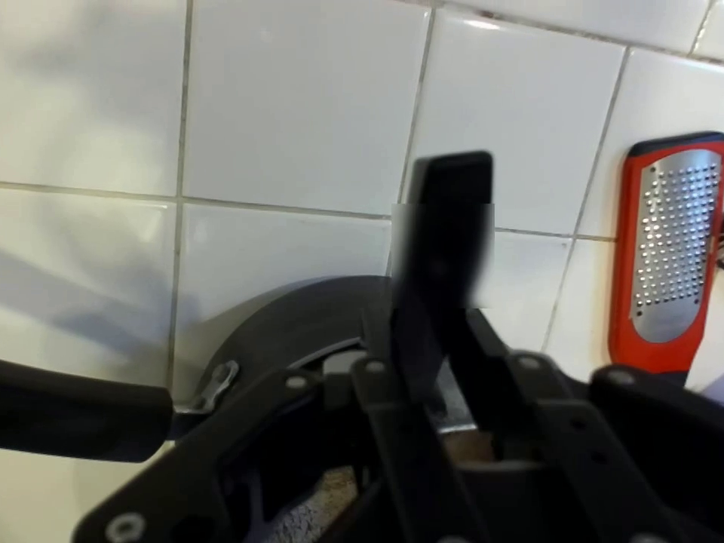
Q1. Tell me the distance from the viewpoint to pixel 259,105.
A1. The distance between the lens and pixel 259,105 is 0.26 metres.

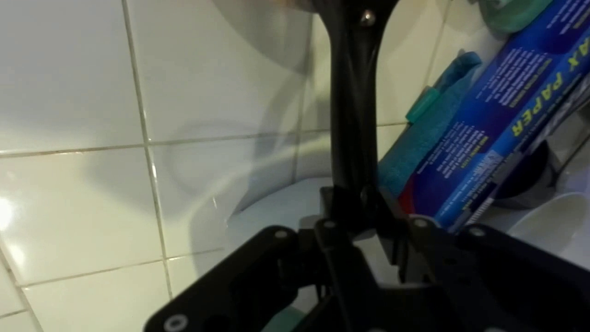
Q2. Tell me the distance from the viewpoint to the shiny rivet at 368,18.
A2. The distance between the lens and the shiny rivet at 368,18 is 0.13 metres.

